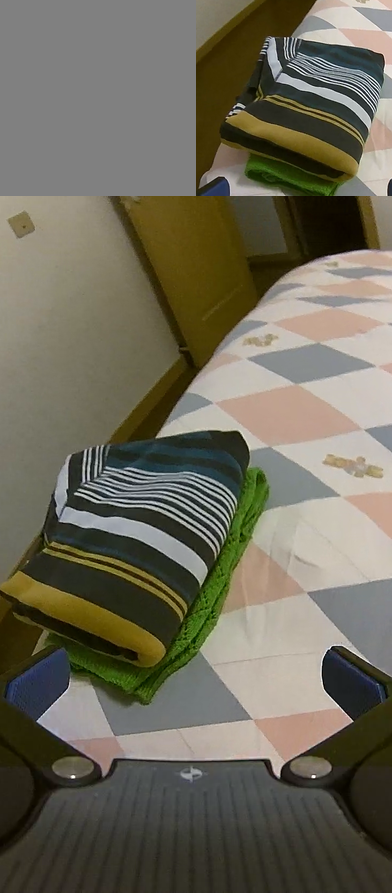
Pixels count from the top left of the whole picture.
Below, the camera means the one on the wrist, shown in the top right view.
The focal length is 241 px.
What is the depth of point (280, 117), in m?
0.36
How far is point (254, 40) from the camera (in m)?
1.63
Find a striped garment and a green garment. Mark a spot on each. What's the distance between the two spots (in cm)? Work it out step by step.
Striped garment: pixel (310, 105), depth ≈ 37.4 cm
Green garment: pixel (290, 178), depth ≈ 37.0 cm
Offset in the image plane ≈ 11.9 cm
Depth offset = 37.4 − 37.0 = 0.4 cm
Distance = √(offset in the image plane² + depth offset²) = √(11.9² + 0.4²) = 11.9 cm
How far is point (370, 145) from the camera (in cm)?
45.1
